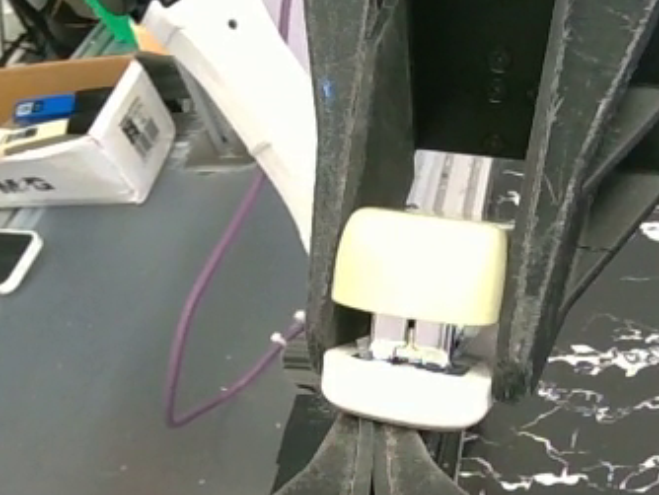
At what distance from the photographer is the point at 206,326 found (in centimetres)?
71.5

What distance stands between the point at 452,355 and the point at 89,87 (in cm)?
85.0

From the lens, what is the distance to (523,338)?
0.123 m

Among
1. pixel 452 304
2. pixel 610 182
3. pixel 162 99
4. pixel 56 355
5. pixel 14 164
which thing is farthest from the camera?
pixel 162 99

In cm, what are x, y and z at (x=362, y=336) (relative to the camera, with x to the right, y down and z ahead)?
(0.6, 1.6, 14.2)

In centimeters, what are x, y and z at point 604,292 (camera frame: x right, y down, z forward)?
(22.6, 3.7, 62.1)

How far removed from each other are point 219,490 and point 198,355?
14.2cm

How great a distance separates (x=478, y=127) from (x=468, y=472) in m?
0.404

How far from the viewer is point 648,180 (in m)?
0.172

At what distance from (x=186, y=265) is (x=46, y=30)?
3.652 ft

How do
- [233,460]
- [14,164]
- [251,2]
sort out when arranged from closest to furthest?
[251,2]
[233,460]
[14,164]

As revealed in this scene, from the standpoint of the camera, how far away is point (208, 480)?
0.594m

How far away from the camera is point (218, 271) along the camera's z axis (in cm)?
76.5

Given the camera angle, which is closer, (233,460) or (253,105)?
(253,105)

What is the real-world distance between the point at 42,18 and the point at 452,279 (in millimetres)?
1739

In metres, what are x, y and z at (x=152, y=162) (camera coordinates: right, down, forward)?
(-0.196, -0.093, 0.894)

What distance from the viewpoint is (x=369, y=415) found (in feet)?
0.417

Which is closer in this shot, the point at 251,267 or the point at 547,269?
the point at 547,269

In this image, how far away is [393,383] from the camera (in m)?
0.125

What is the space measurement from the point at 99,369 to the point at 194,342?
91 mm

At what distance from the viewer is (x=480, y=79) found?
181mm

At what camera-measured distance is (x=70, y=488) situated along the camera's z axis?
24.62 inches

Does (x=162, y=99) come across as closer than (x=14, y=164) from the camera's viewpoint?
No
